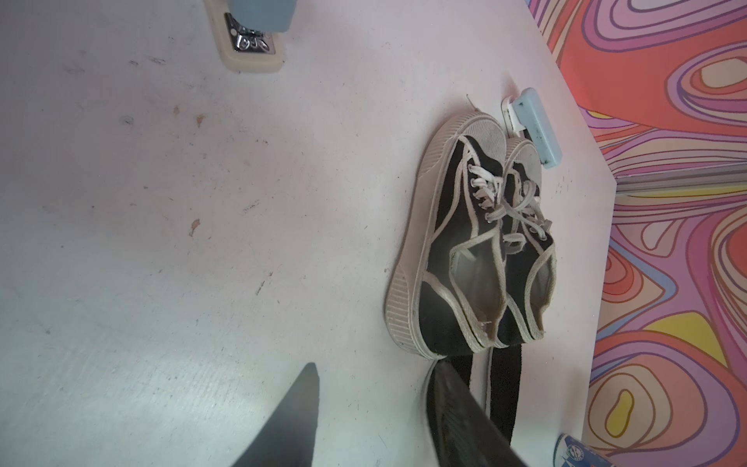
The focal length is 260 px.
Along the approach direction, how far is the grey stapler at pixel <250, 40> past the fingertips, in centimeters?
Depth-wise, along the approach, the grey stapler at pixel <250, 40> lies in front of the fingers by 14.2 cm.
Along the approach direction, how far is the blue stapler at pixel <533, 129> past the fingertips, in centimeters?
Depth-wise, along the approach, the blue stapler at pixel <533, 129> lies in front of the fingers by 30.1 cm.
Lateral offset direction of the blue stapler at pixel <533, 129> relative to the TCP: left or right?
The blue stapler at pixel <533, 129> is positioned to the gripper's right.
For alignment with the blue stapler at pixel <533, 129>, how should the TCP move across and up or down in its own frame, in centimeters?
To line the gripper up with the blue stapler at pixel <533, 129> in its own frame, it should move 21.1 cm to the right and 4.4 cm up.
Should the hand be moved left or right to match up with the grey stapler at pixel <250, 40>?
The grey stapler at pixel <250, 40> lies to the gripper's left.
